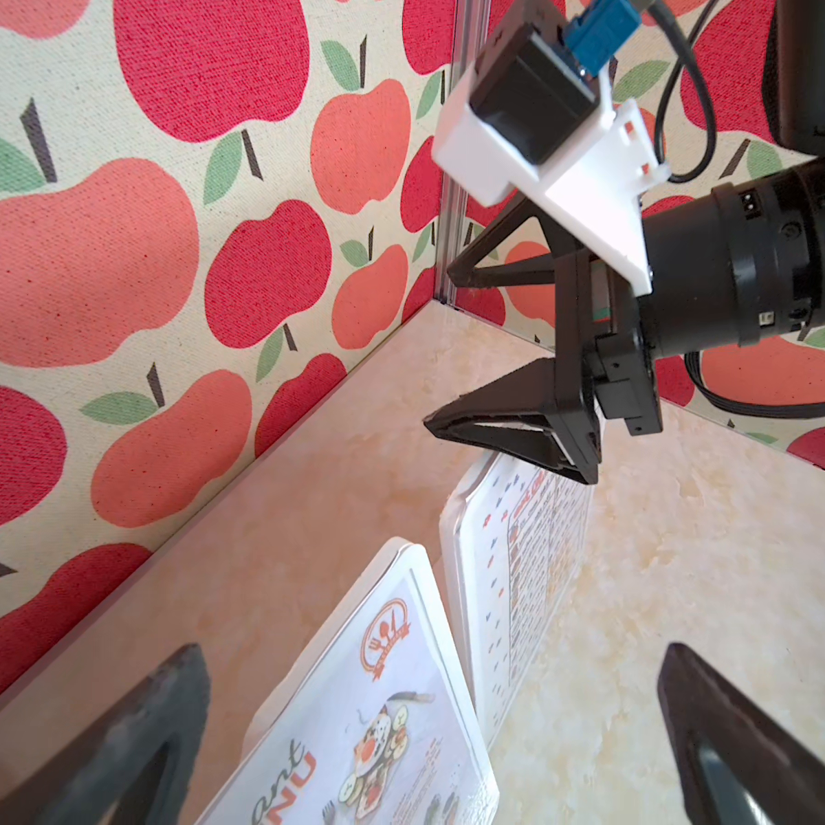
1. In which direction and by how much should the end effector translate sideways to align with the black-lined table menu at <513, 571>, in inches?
Maybe 2 in to the right.
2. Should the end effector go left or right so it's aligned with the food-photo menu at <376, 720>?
Left, that's it.
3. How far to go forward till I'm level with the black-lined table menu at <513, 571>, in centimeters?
Looks like 16 cm.
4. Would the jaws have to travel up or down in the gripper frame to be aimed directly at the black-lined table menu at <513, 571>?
It's down.
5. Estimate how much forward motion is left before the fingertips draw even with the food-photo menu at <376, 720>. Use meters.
About 0.06 m along the axis.
